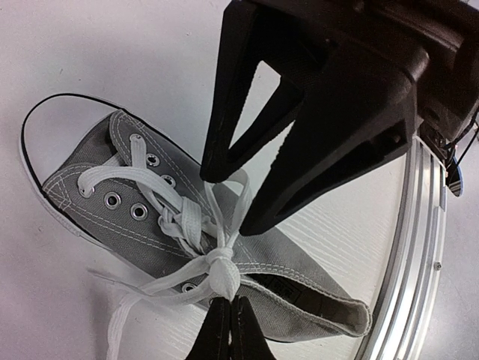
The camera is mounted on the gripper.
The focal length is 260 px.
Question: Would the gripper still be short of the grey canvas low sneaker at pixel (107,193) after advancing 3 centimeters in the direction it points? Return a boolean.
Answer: true

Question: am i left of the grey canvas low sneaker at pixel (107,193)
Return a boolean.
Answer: false

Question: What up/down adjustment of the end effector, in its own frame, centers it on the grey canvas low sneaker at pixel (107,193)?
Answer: 2.4 centimeters up

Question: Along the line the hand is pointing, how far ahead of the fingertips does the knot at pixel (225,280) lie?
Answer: ~0.7 centimeters

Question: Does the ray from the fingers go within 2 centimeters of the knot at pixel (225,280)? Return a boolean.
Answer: true

